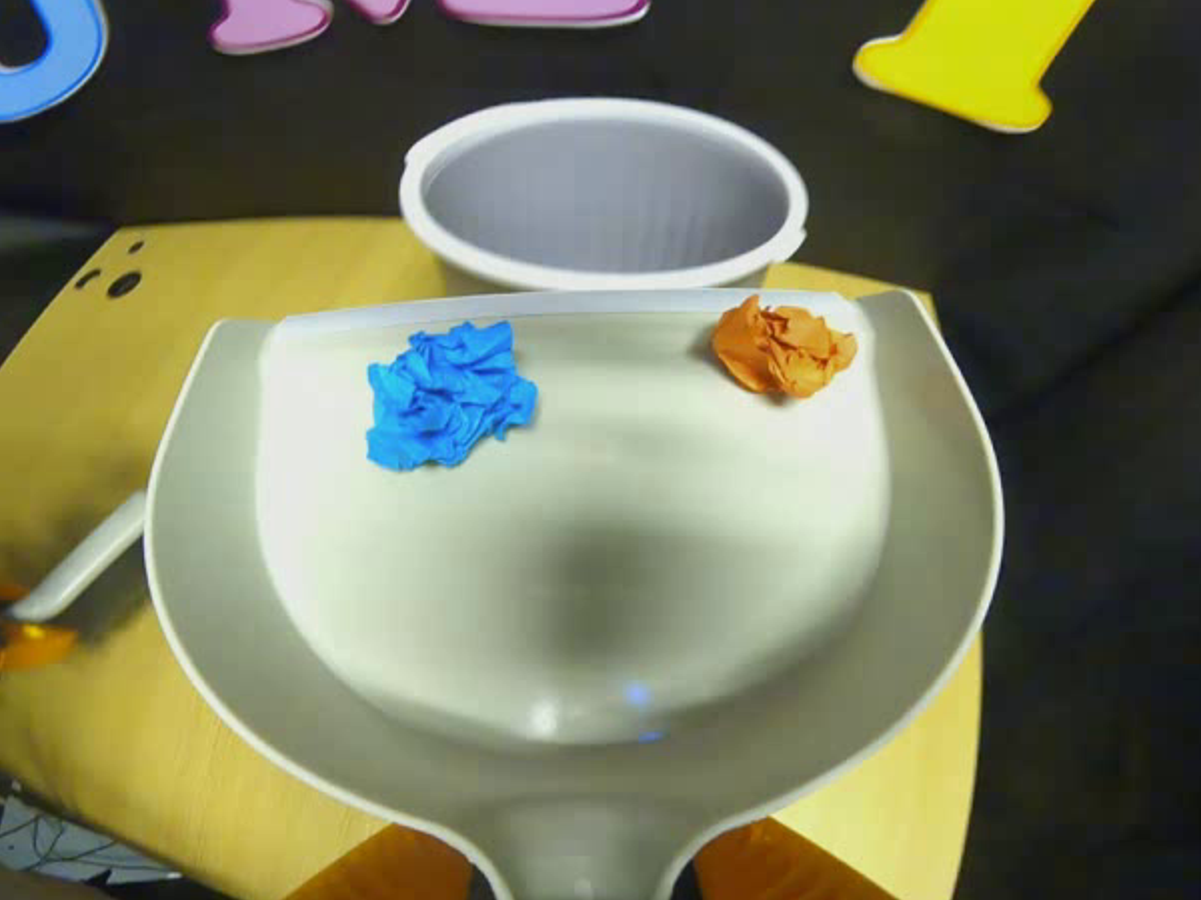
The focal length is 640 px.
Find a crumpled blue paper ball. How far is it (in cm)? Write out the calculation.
Location: (449, 393)
Endpoints: (374, 403), (535, 387)
Span in the image = √((535 − 374)² + (403 − 387)²) = 162 px
True span ≈ 4.6 cm
Distance from the camera = focal length × true span ÷ span in the image = 640 × 4.6 ÷ 162 = 18.2 cm
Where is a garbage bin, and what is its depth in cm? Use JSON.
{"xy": [605, 189], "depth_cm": 42.2}
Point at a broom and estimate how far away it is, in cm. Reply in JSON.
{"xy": [79, 569], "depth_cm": 34.1}
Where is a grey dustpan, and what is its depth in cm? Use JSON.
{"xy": [575, 609], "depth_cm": 16.0}
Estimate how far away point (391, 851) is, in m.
0.104
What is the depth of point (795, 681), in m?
0.144
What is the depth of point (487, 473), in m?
0.173
